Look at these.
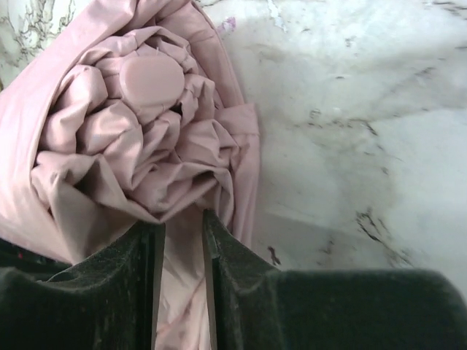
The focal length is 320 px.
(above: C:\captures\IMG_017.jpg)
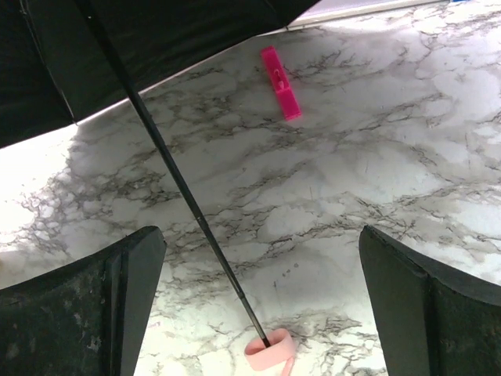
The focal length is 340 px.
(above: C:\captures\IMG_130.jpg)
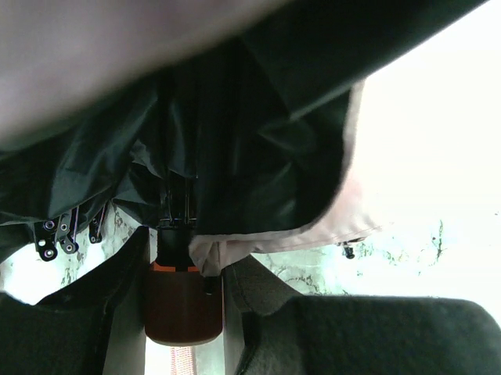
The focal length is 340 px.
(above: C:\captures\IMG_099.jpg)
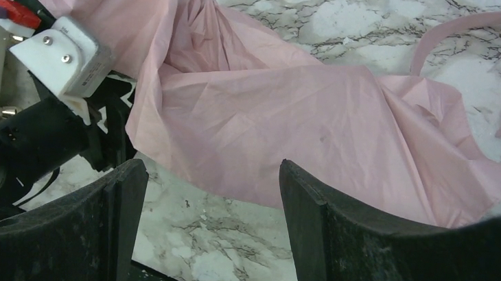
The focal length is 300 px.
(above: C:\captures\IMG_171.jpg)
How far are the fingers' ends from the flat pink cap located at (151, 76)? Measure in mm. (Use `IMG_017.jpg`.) About 67 millimeters
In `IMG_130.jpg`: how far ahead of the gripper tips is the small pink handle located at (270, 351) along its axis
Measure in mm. About 20 millimeters
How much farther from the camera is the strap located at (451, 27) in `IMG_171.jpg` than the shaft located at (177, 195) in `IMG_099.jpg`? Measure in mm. 168 millimeters
